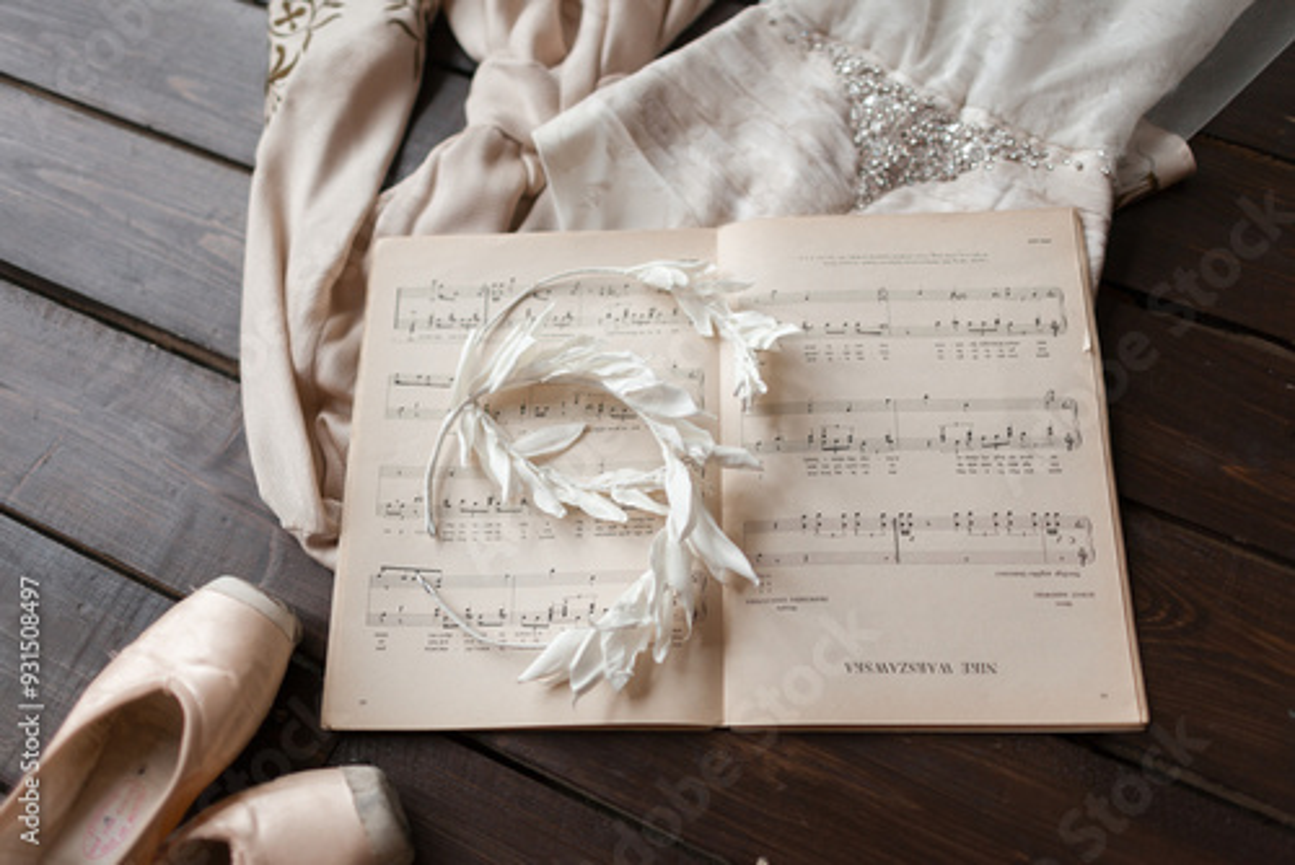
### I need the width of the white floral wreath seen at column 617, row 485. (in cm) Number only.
22.2

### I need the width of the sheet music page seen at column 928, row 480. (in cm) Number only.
20.6

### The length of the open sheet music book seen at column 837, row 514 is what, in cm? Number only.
41.1

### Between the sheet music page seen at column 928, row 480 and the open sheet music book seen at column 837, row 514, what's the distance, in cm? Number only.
5.2

